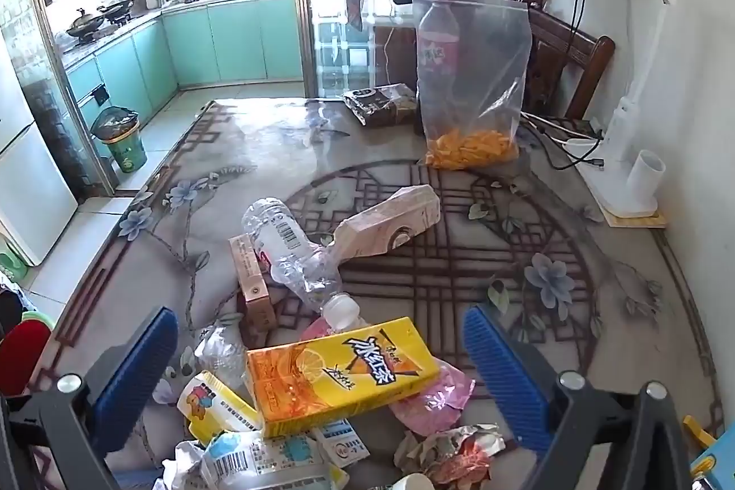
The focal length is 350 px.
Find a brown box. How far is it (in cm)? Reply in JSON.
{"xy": [261, 315], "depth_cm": 31.9}
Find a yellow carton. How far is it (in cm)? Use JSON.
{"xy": [337, 376], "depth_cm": 21.4}
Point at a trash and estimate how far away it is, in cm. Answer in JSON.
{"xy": [434, 409], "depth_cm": 22.7}
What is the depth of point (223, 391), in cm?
24.4
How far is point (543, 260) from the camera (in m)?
0.371
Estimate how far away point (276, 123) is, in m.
0.647
